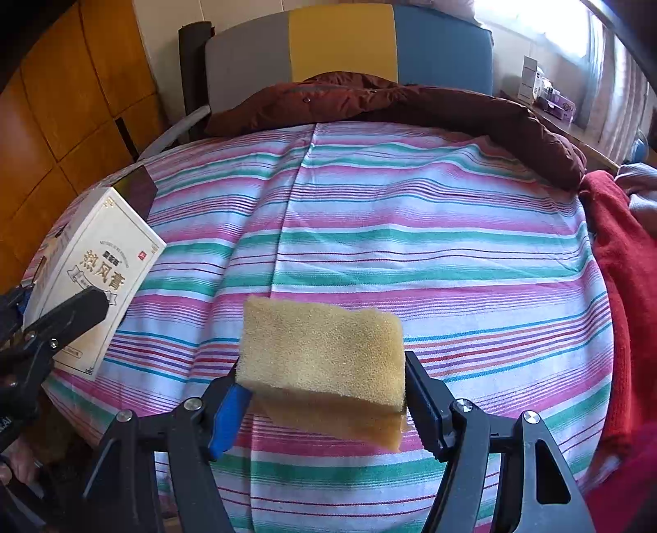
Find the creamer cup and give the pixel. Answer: No creamer cup in view.
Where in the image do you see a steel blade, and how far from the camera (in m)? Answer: No steel blade in view.
Under 0.041 m from the camera, the yellow sponge block? Reply YES or NO. Answer: NO.
